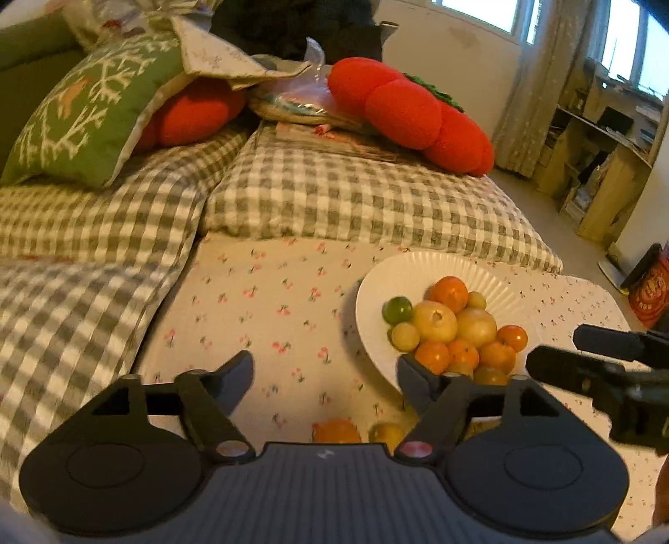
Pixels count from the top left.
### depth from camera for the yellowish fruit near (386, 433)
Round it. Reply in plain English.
The camera is 22 centimetres from the yellowish fruit near (386, 433).

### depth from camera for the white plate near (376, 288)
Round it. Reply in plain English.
The camera is 31 centimetres from the white plate near (376, 288).

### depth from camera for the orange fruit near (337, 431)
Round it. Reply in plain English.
The camera is 22 centimetres from the orange fruit near (337, 431).

